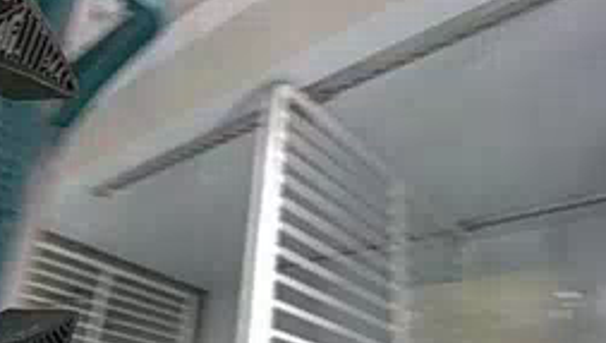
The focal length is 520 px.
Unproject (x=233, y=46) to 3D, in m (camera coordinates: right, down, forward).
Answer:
(-0.048, -0.085, 0.357)

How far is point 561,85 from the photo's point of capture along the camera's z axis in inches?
14.83

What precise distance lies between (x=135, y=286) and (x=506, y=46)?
612 mm

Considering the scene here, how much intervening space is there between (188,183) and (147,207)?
0.282 ft

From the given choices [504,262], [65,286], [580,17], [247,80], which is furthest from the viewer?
[65,286]

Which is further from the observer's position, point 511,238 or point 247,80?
point 511,238

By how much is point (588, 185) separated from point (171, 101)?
37.6cm

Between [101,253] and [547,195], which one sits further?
[101,253]

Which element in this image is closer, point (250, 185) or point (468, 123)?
point (468, 123)

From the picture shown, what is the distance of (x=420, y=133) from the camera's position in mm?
430

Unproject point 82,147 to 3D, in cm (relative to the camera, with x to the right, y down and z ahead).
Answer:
(-21.5, -2.4, 49.1)

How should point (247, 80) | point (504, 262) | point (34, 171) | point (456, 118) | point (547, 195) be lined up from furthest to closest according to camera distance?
point (504, 262) → point (547, 195) → point (456, 118) → point (247, 80) → point (34, 171)

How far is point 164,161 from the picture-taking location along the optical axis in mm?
480

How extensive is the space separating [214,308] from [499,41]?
23.97 inches

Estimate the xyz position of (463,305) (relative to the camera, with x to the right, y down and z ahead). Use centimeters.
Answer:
(11.9, 10.1, 39.7)

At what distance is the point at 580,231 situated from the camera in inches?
21.36

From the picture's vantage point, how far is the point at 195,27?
366 millimetres

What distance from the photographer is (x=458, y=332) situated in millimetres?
396

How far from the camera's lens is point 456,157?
460 mm

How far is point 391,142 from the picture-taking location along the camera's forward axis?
1.458 ft

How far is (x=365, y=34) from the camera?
1.108 ft

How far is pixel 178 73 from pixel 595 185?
1.245 feet

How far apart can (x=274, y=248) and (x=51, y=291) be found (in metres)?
0.479
